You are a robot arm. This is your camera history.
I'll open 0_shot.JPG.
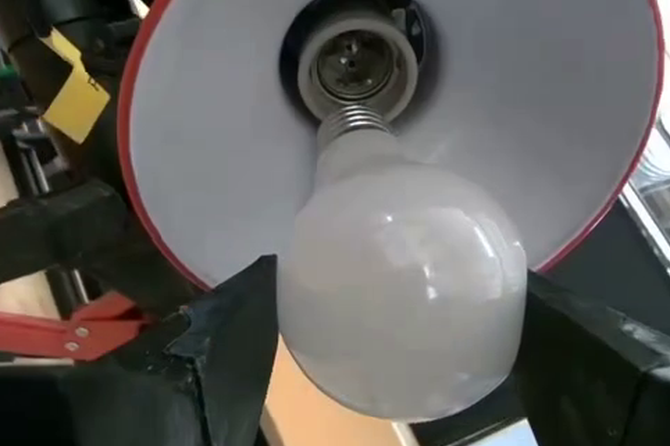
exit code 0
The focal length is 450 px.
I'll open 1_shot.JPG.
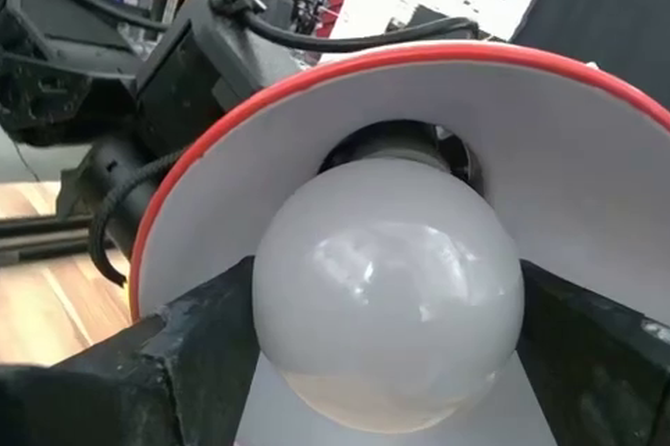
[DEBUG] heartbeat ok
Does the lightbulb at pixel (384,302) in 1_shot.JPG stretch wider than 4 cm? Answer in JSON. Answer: {"result": true}
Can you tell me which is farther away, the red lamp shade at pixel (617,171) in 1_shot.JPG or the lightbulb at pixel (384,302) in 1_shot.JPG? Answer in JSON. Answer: {"result": "red lamp shade"}
